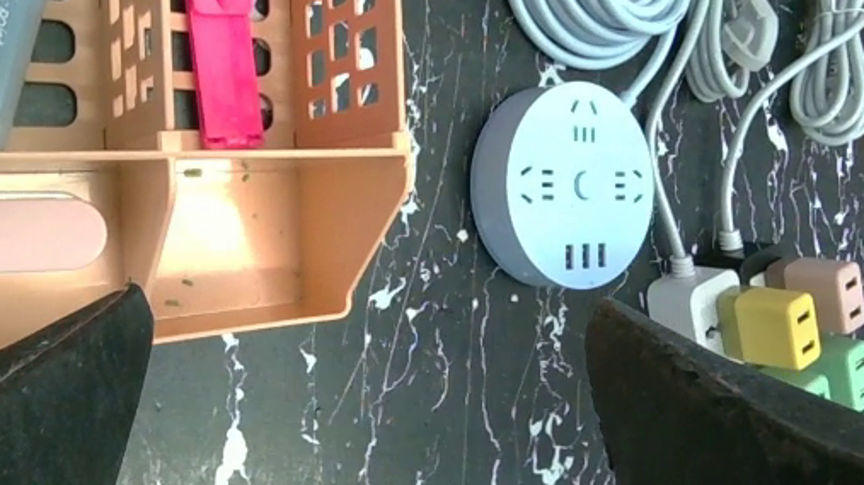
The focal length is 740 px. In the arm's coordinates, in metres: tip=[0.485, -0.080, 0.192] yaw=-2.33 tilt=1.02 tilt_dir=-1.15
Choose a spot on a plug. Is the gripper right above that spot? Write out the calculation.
Plug: at (766, 315)
Where the gripper would land: (140, 272)
Error right in the picture: about 0.327 m
Error up in the picture: about -0.028 m
Picture right, in the arm's axes = (cos(yaw), sin(yaw)) = (cos(-2.33), sin(-2.33)) = (-0.688, -0.725)
Picture up, in the arm's axes = (-sin(yaw), cos(yaw)) = (0.725, -0.688)
Move = error right * picture right + error up * picture up = 0.327 * (-0.688, -0.725) + (-0.028) * (0.725, -0.688) = (-0.245, -0.218) m
New position = tip + move = (0.485, -0.080) + (-0.245, -0.218) = (0.240, -0.298) m
Distance to move = sqrt((-0.245)^2 + (-0.218)^2) = 0.328 m
Lined up (within 0.02 m)? 0.328 >= 0.02, so no
